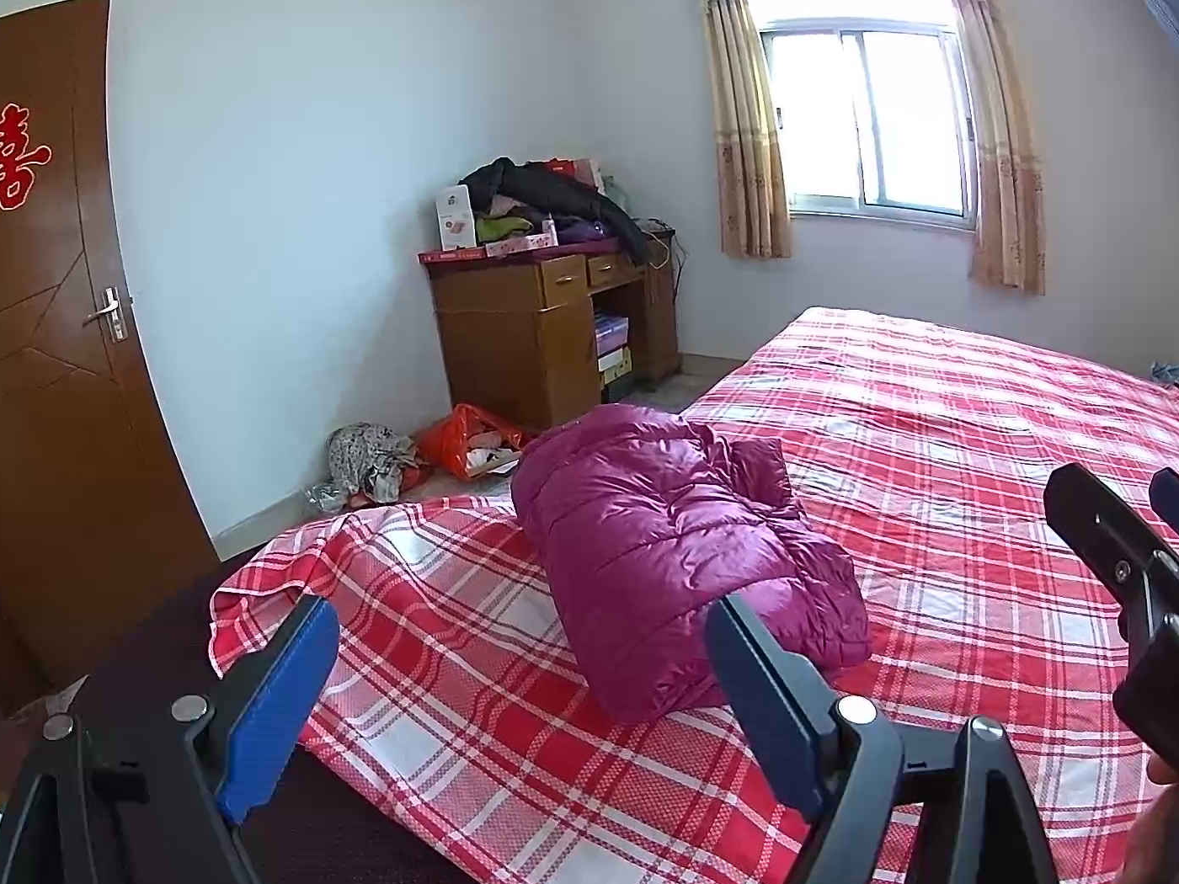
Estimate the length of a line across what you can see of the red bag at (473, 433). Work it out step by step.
Real size ≈ 27.7 cm
Opposite edges: (452, 474), (486, 411)
Apparent size = √((486 - 452)² + (474 - 411)²) = 72 px
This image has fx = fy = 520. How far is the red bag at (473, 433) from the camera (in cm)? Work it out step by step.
Distance from the camera = focal length · real size / apparent size = 520 · 27.7 / 72 = 200.1 cm
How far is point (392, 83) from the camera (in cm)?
163.9
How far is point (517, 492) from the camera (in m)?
0.480
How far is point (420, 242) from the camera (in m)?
1.968
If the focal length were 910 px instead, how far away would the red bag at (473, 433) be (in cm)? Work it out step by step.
Distance from the camera = focal length · real size / apparent size = 910 · 27.7 / 72 = 350.1 cm
